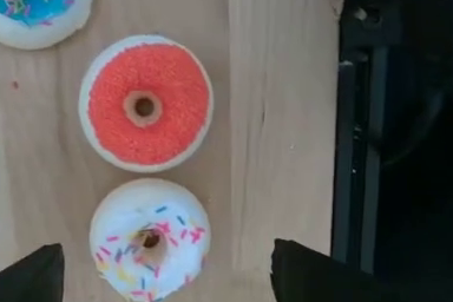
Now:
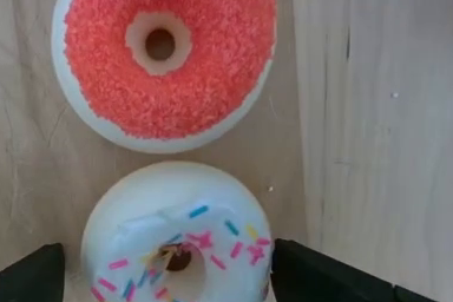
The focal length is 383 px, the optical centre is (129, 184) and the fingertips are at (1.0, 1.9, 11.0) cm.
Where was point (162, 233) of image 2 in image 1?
[139, 221]
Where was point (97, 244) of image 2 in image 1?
[100, 226]
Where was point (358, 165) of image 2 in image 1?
[266, 189]
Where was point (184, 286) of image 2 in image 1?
[153, 256]
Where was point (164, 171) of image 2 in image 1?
[141, 185]
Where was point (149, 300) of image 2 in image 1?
[131, 263]
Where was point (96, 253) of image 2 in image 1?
[99, 231]
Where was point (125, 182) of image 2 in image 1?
[118, 190]
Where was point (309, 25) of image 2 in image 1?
[239, 102]
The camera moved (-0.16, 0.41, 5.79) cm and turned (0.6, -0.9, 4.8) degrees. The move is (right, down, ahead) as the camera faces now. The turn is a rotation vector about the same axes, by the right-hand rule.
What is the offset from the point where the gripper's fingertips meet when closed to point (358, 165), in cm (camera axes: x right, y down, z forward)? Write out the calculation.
In image 1: (266, 189)
Lens distortion: small
With the camera's turn undone = (266, 189) rotated by (-0.6, 0.9, -4.8) degrees = (273, 181)
Disparity in x = 273 - 358 = -85 px
Pixels from centre = 273 - 129 = 144 px
Depth = (focal length * move right - pixels from centre * move ahead) / disparity = (383 * (-0.16) - 144 * 5.79) / (-85) = (-61.28 - 833.76) / (-85) = -895.04 / (-85) = 10.5 cm
Right of the camera = (x - centre x) * depth / focal length = (358 - 129) * 10.5 / 383 = 6.3 cm
Down from the camera = (y - centre y) * depth / focal length = (165 - 184) * 10.5 / 383 = -0.5 cm
From the fingertips = (right, down, depth) - fingertips = (6.3, -0.5, 10.5) - (1.0, 1.9, 11.0) = (5.3, -2.4, -0.5) cm
Would the fingertips close on that exact spot? no
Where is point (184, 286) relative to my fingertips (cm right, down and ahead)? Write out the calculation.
In image 1: (153, 256)
Lens distortion: small
With the camera's turn undone = (153, 256) rotated by (-0.6, 0.9, -4.8) degrees = (165, 258)
Disparity in y = 258 - 286 = -28 px
Pixels from centre = 258 - 184 = 74 px
Depth = (focal length * move down - pixels from centre * move ahead) / disparity = (383 * 0.41 - 74 * 5.79) / (-28) = (157.03 - 428.46) / (-28) = -271.43 / (-28) = 9.7 cm
Right of the camera = (x - centre x) * depth / focal length = (184 - 129) * 9.7 / 383 = 1.4 cm
Down from the camera = (y - centre y) * depth / focal length = (286 - 184) * 9.7 / 383 = 2.6 cm
From the fingertips = (right, down, depth) - fingertips = (1.4, 2.6, 9.7) - (1.0, 1.9, 11.0) = (0.4, 0.7, -1.3) cm
Would the fingertips close on that exact spot? yes
